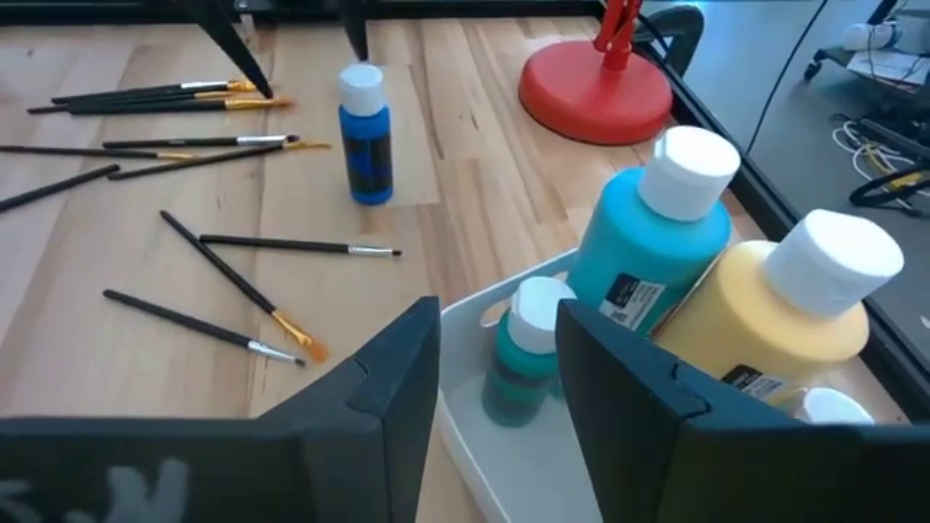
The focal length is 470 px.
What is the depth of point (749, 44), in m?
2.49
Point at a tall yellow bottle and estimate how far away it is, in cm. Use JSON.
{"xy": [770, 324], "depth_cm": 14.7}
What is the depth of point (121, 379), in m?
0.26
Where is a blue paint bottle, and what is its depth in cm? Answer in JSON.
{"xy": [364, 108], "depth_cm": 29.4}
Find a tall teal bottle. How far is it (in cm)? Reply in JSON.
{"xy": [657, 234], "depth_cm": 17.1}
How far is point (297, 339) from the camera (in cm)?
28.5
